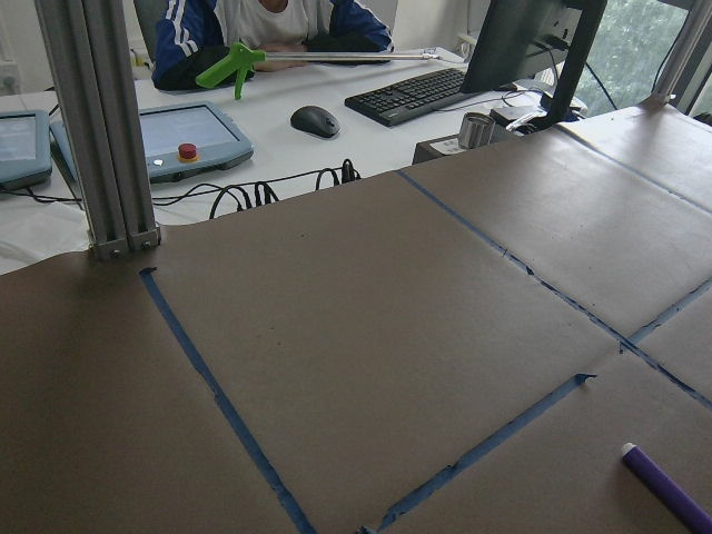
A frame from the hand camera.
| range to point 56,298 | 44.0 centimetres. |
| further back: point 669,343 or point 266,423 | Point 669,343. |
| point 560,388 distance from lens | 44.2 centimetres. |
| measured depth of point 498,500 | 37.2 centimetres. |
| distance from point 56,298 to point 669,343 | 55.8 centimetres. |
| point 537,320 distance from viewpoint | 49.1 centimetres. |
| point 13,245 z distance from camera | 57.4 centimetres. |
